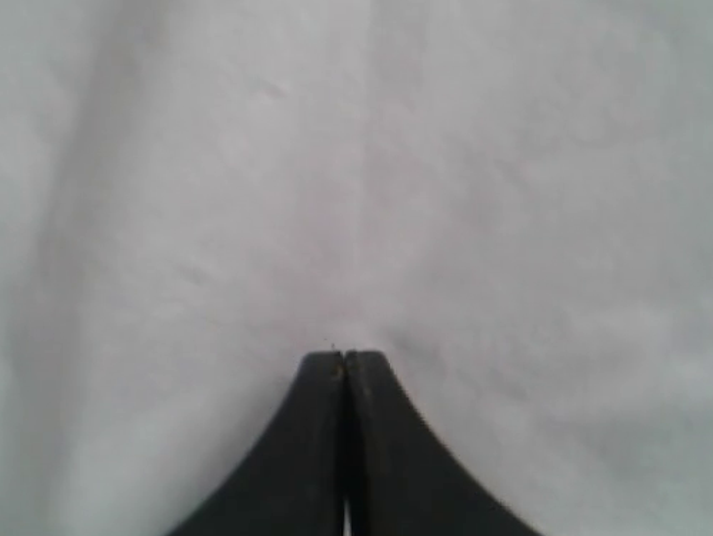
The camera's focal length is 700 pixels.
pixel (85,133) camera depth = 0.125 m.
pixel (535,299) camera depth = 0.134 m.
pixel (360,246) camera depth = 0.132 m.
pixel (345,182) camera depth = 0.130 m.
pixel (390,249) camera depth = 0.132 m.
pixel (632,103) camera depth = 0.127 m.
